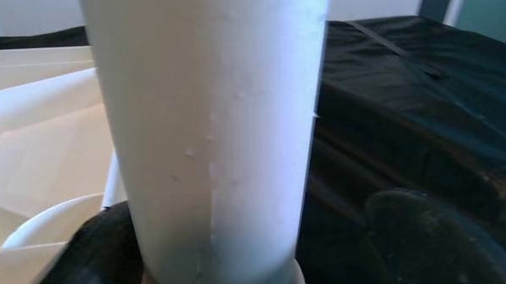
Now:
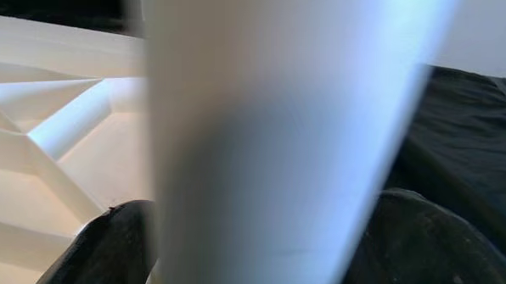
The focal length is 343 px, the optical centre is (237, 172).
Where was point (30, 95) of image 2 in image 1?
out of view
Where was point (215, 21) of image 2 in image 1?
out of view
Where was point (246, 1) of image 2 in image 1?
out of view
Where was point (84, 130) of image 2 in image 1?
out of view
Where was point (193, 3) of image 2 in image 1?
out of view
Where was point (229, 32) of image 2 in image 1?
out of view
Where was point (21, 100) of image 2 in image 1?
out of view
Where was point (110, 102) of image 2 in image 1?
out of view
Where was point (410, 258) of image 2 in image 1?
on the gripper
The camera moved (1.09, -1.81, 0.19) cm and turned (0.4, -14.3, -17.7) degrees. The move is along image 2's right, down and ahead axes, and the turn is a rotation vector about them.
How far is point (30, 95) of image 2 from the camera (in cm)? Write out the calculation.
Same point in image 1: out of view, so can't triangulate
Estimated depth ≈ 23.4 cm
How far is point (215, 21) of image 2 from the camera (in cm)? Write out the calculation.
Same point in image 1: out of view, so can't triangulate
Estimated depth ≈ 4.5 cm
